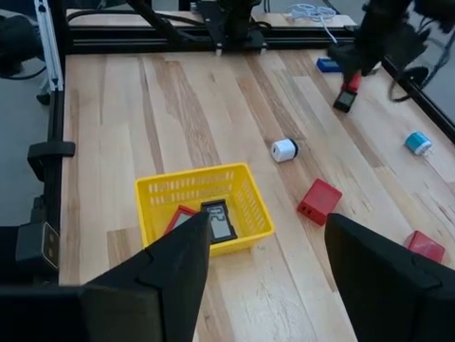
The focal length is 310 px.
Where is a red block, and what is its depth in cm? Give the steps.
Location: (317, 205)
Endpoints: (309, 217), (329, 185)
Size in pixels = √((329 − 309)² + (217 − 185)²) = 38 px
Real size ≈ 5.9 cm
Distance = focal length × real size ÷ size in pixels = 310 × 5.9 ÷ 38 = 48.1 cm
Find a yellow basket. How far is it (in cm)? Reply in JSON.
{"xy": [188, 188], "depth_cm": 42.3}
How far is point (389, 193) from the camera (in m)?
0.516
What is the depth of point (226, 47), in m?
0.682
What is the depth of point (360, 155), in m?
0.562
